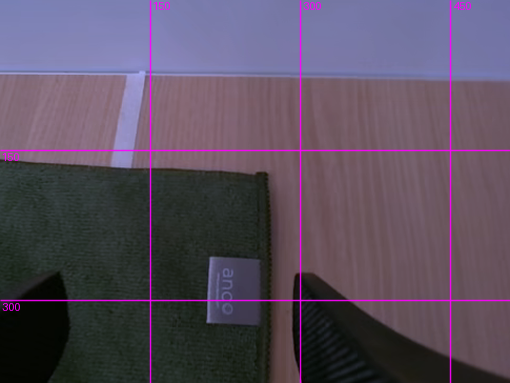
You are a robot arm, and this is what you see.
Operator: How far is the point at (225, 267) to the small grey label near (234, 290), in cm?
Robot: 1.2 centimeters
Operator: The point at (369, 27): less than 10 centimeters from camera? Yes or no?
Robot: No
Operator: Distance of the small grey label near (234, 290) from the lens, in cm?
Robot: 20.3 centimeters
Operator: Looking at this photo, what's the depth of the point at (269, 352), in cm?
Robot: 19.6 centimeters
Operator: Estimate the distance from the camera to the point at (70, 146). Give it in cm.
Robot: 23.2 centimeters
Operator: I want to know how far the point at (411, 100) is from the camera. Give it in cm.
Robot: 23.3 centimeters
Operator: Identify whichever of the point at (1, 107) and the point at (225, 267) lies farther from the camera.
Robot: The point at (1, 107)
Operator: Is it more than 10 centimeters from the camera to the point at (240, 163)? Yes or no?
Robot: Yes
